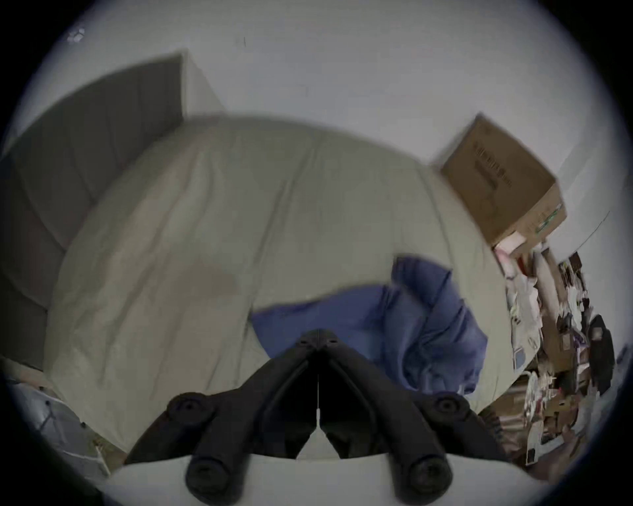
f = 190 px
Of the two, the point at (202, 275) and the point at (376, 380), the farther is the point at (202, 275).
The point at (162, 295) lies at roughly 23.2 cm from the camera.
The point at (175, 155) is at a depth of 42.4 cm.
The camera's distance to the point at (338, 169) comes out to 55.7 cm.
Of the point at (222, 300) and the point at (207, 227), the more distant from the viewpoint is the point at (207, 227).
